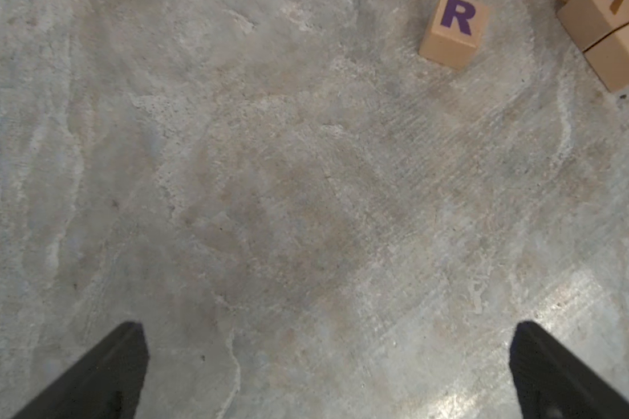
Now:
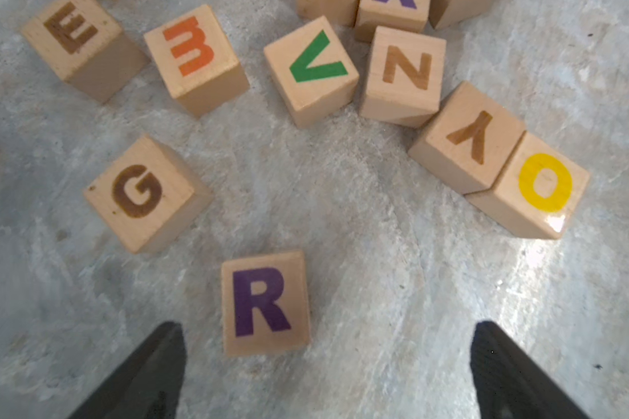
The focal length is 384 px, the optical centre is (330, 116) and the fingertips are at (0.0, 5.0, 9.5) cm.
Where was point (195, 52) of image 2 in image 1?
out of view
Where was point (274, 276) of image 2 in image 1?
[471, 7]
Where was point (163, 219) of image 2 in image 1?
out of view
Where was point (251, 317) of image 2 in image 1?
[451, 20]
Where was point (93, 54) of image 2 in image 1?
out of view
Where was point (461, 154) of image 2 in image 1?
[603, 4]
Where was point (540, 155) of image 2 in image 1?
out of view
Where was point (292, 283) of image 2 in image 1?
[480, 16]
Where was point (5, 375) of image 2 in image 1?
[286, 9]
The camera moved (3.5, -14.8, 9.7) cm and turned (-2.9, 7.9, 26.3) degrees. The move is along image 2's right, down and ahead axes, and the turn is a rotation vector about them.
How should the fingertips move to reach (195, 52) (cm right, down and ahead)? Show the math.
Match in image 1: out of view, so can't triangulate
Depth by eye ≈ 15.5 cm
Right of the camera = (x - centre x) × depth / focal length = (195 - 330) × 15.5 / 384 = -5.4 cm
Down from the camera = (y - centre y) × depth / focal length = (52 - 116) × 15.5 / 384 = -2.6 cm
Offset = (right, down, depth) - fingertips = (-5.4, -2.6, 15.5) - (0.0, 5.0, 9.5) = (-5.4, -7.6, 6.0) cm
Between the fingers? no
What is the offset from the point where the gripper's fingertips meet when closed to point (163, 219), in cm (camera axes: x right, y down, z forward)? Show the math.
Match in image 1: out of view, so can't triangulate
Depth by eye ≈ 13.9 cm
Right of the camera ≈ -6.1 cm
Down from the camera ≈ 3.5 cm
Offset = (right, down, depth) - fingertips = (-6.1, 3.5, 13.9) - (0.0, 5.0, 9.5) = (-6.1, -1.5, 4.4) cm
Between the fingers? no
